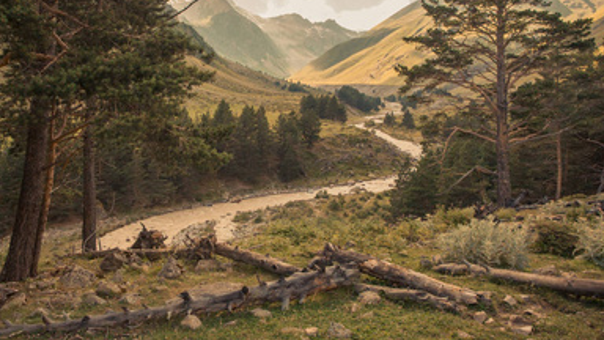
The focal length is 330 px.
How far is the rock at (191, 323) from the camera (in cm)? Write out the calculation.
Edges: (180, 322), (201, 322)
Physical size ≈ 38.0 cm
Size in the image = 201 − 180 = 21 px
Distance = focal length × physical size / size in the image = 330 × 38.0 / 21 = 597.1 cm
